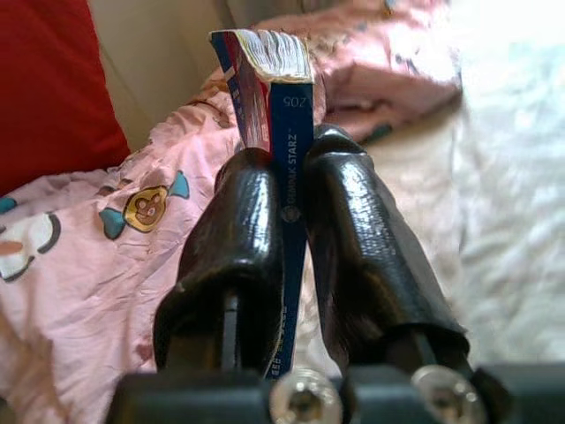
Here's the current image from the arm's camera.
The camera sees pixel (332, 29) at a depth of 101.1 centimetres.
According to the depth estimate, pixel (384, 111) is 53.7 centimetres from the camera.
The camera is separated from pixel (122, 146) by 86.3 centimetres.
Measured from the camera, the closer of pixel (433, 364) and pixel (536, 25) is pixel (433, 364).
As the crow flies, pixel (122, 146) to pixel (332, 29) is 66.7 centimetres.
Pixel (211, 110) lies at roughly 80.4 centimetres from the camera.
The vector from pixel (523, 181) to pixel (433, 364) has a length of 41.2 centimetres.
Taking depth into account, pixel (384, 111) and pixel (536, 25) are 42.1 centimetres apart.
